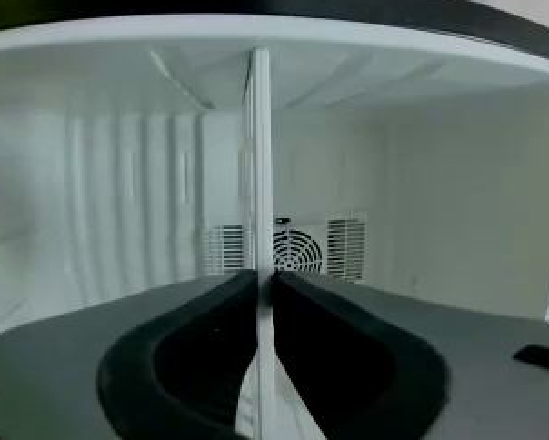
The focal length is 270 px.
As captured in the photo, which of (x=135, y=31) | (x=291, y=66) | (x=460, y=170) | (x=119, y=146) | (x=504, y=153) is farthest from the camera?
(x=119, y=146)

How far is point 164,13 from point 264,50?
4.4cm

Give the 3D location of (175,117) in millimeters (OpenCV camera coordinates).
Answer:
(-104, -103, 260)

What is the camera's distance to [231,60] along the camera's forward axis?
113 millimetres

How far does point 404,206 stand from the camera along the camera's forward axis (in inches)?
12.01

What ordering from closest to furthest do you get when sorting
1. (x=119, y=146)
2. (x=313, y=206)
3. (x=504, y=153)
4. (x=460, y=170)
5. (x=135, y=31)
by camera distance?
(x=135, y=31) → (x=504, y=153) → (x=460, y=170) → (x=119, y=146) → (x=313, y=206)

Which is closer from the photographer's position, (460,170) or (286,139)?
(460,170)

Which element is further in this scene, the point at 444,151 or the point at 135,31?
the point at 444,151

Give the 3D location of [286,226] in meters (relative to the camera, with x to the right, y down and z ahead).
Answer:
(0.013, 0.007, 0.317)

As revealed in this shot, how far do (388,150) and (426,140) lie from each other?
69mm

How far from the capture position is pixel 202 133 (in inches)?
10.72

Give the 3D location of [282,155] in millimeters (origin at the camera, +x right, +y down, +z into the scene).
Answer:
(9, -70, 294)

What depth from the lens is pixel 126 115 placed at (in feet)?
0.78

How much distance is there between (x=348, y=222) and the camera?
0.33 meters

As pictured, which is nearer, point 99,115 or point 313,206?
point 99,115

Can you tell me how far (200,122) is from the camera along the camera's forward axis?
10.49 inches

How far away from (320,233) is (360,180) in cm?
7.8

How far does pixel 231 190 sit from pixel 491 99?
257mm

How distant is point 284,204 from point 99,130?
214 millimetres

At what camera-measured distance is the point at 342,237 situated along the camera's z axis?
0.34 metres

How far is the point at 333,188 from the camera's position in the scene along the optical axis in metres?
0.32

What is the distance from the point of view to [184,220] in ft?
1.00

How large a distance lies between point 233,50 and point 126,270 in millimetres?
274
